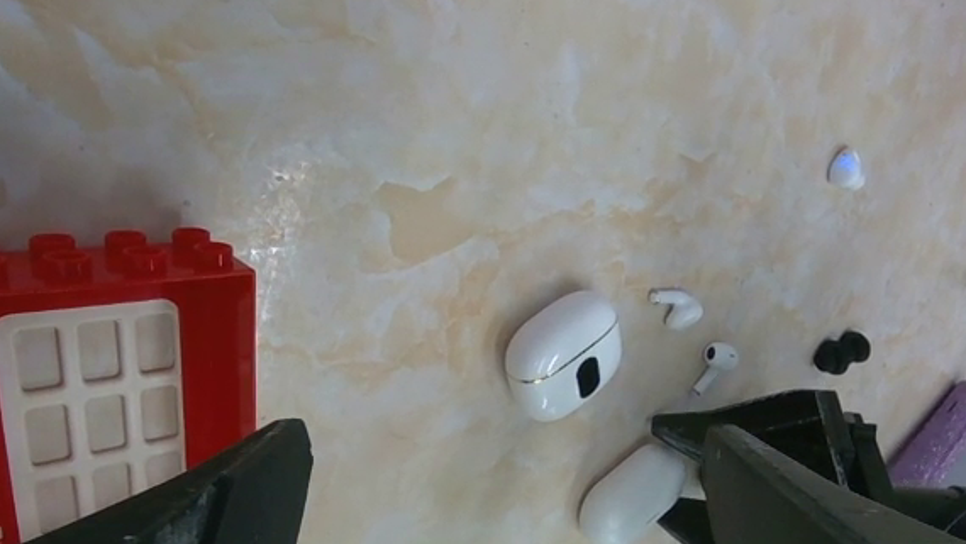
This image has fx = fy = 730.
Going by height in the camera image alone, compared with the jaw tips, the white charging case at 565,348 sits higher.
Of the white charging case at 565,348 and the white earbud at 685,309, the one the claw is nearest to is the white charging case.
